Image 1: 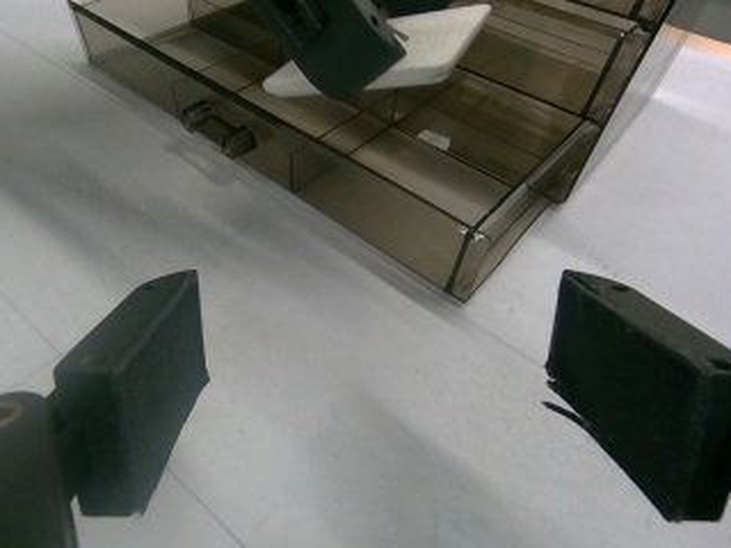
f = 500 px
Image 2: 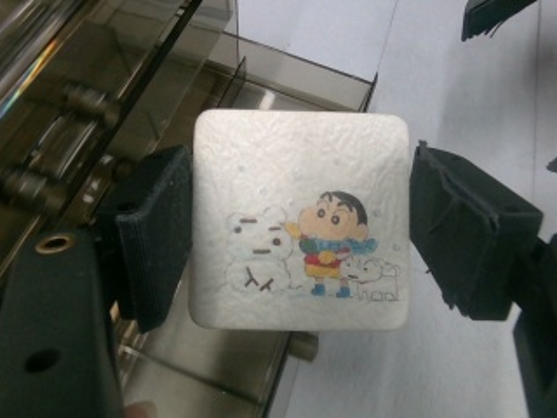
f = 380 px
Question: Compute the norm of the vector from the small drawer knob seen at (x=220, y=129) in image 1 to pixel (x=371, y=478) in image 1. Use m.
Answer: 0.142

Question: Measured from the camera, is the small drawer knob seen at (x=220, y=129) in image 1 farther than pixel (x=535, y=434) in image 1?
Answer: yes

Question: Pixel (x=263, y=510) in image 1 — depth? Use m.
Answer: 0.121

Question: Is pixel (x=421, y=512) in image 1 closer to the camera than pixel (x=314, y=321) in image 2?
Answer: no

